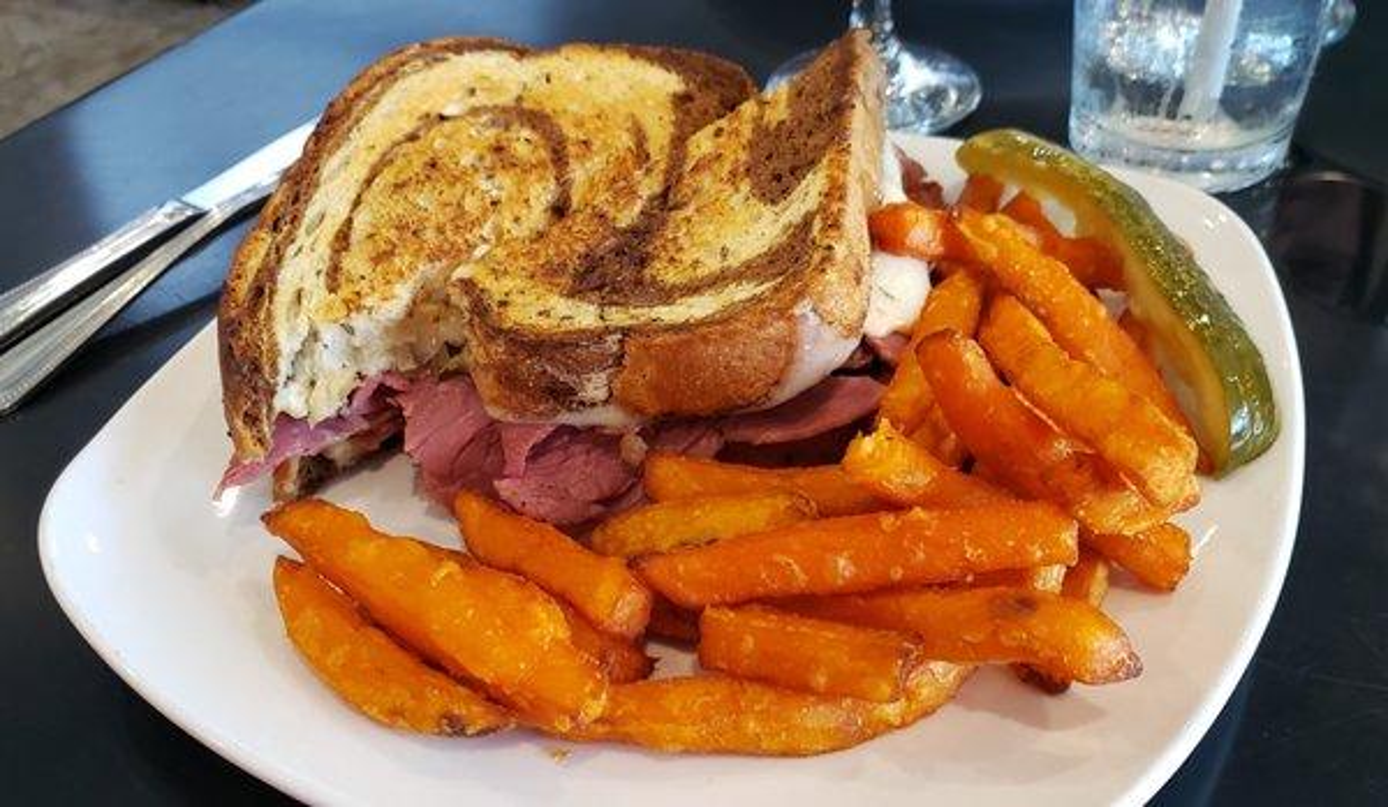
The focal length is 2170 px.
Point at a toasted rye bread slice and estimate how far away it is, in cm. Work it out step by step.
Location: (440, 206)
Opposite edges: (223, 359), (699, 54)
Size in pixels = sqrt((699 - 223)^2 + (359 - 54)^2) = 565 px
Physical size ≈ 13.4 cm
Depth = focal length * physical size / size in pixels = 2170 * 13.4 / 565 = 51.5 cm
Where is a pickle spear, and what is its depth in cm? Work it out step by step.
Location: (1155, 292)
Opposite edges: (1016, 130), (1271, 440)
Size in pixels = sqrt((1271 - 1016)^2 + (440 - 130)^2) = 401 px
Physical size ≈ 8.4 cm
Depth = focal length * physical size / size in pixels = 2170 * 8.4 / 401 = 45.5 cm
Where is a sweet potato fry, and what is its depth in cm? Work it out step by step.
Location: (864, 553)
Opposite edges: (646, 581), (1072, 530)
Size in pixels = sqrt((1072 - 646)^2 + (581 - 530)^2) = 429 px
Physical size ≈ 8.0 cm
Depth = focal length * physical size / size in pixels = 2170 * 8.0 / 429 = 40.5 cm
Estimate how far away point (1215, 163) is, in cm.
57.8
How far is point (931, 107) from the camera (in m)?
0.631
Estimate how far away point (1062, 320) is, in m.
0.452
